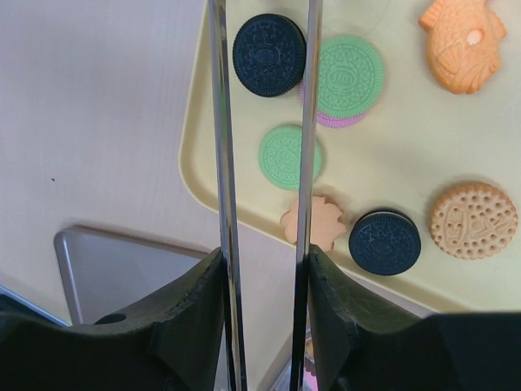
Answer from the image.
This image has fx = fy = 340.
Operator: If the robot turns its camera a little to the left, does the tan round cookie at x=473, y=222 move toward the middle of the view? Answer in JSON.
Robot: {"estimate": "no"}
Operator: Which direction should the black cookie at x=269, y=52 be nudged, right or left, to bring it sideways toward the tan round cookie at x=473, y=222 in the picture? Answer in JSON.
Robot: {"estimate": "right"}
